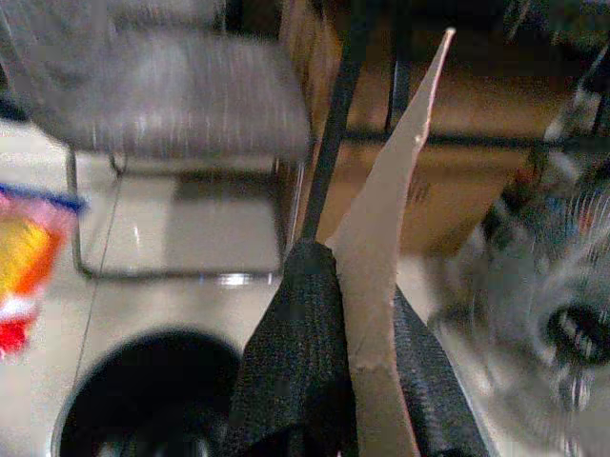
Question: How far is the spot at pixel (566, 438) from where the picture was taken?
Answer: 696 mm.

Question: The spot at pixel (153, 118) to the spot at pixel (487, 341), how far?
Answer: 871 mm.

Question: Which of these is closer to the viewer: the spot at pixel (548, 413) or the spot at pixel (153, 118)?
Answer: The spot at pixel (153, 118).

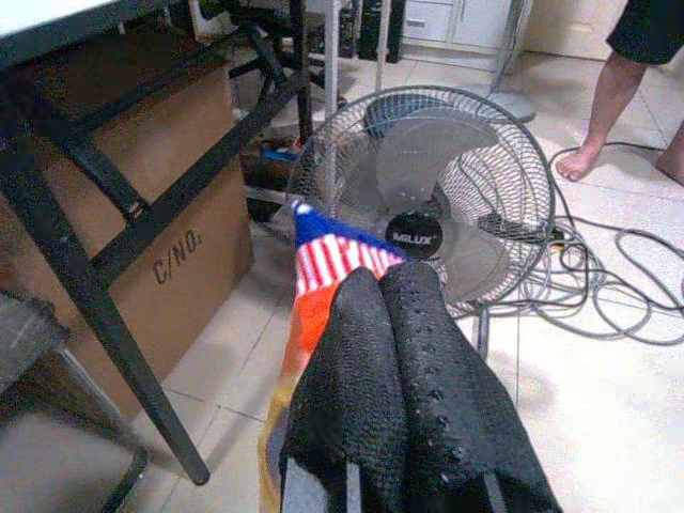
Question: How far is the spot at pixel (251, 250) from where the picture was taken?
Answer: 1128 mm.

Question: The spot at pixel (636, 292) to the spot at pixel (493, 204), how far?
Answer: 631 mm.

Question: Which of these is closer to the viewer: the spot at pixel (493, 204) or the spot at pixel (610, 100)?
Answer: The spot at pixel (493, 204).

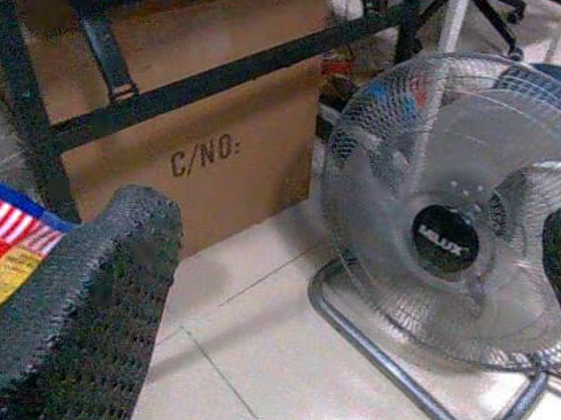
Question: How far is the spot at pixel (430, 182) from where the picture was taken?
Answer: 756 mm.

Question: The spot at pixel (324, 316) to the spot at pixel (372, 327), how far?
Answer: 92 mm.

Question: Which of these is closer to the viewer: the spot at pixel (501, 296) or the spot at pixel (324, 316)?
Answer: The spot at pixel (501, 296).

